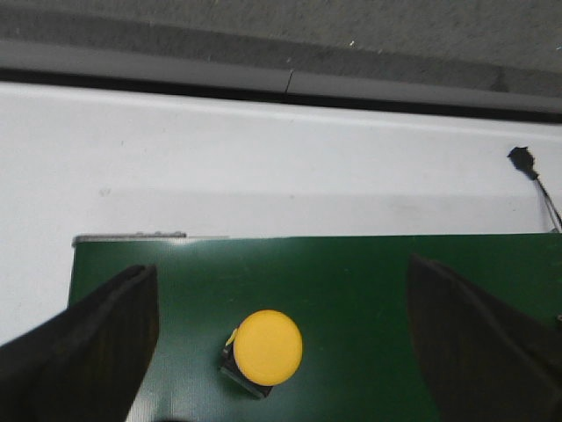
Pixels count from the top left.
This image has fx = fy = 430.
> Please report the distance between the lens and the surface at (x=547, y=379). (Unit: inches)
about 2.5 in
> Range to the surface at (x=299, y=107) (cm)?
about 49.7 cm
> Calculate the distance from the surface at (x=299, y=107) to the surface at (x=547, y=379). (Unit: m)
about 0.451 m
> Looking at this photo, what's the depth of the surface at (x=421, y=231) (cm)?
about 45.1 cm
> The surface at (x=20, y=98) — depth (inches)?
about 16.8 in
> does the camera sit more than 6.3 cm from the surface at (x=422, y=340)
yes
